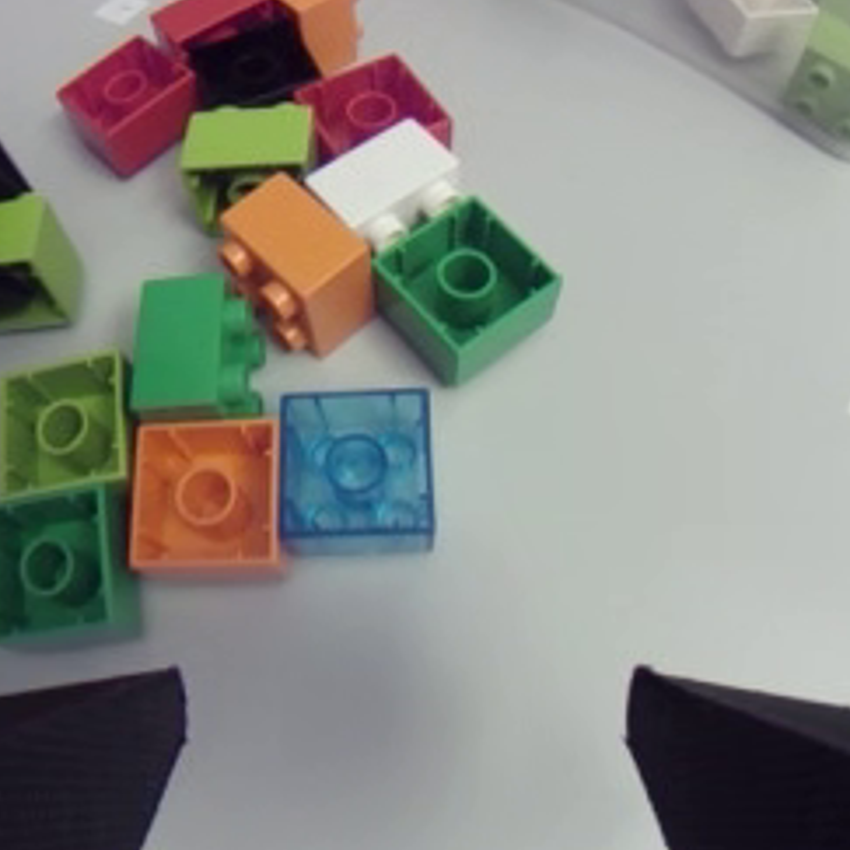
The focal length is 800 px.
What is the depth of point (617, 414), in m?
0.19
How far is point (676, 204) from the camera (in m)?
0.21
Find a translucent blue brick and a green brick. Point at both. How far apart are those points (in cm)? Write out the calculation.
Translucent blue brick: at (358, 435), depth ≈ 16.6 cm
Green brick: at (194, 320), depth ≈ 16.4 cm
Gap across the image ≈ 4.3 cm
Depth gap = 16.6 − 16.4 = 0.2 cm
Straight-line distance = √(gap across the image² + depth gap²) = √(4.3² + 0.2²) = 4.3 cm
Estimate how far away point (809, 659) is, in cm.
17.1
